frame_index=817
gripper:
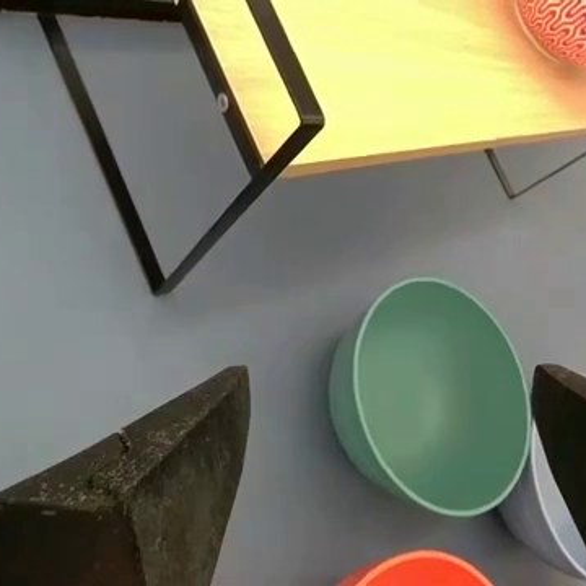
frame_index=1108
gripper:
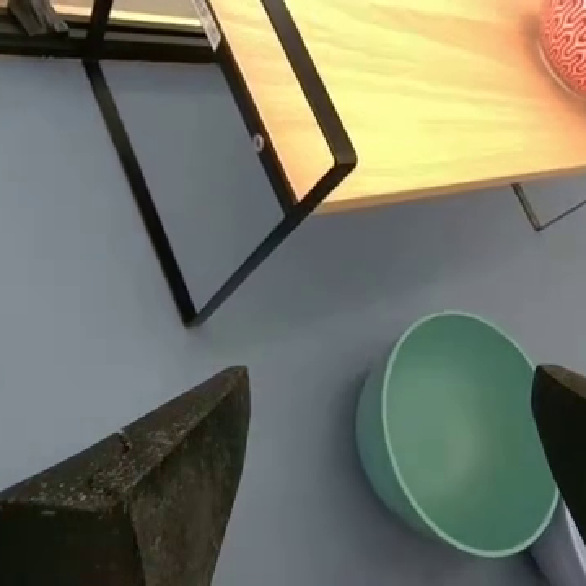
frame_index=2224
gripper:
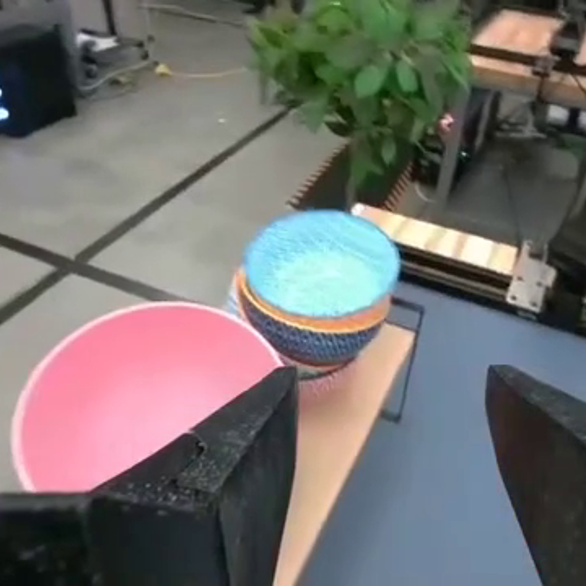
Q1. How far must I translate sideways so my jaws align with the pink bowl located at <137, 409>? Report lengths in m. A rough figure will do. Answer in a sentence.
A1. I need to move sideways to line up with the pink bowl located at <137, 409>, and the move is 0.15 m left.

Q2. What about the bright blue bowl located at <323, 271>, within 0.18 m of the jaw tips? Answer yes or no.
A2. No.

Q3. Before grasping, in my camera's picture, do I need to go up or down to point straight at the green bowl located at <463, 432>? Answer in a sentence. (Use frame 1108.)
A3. Per the wrist feed, pointing the jaws at the green bowl located at <463, 432> needs a move down.

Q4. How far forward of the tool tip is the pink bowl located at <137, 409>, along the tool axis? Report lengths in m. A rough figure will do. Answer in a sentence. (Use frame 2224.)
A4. The along-axis distance from the fingertips to the pink bowl located at <137, 409> works out to 0.21 m.

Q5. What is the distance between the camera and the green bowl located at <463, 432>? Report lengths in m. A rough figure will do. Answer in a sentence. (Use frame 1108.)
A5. Judging by eye, the green bowl located at <463, 432> is 0.39 m from the camera.

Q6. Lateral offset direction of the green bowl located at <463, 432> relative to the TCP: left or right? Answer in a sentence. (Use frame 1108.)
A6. To grasp the green bowl located at <463, 432>, the jaws have to slide right.

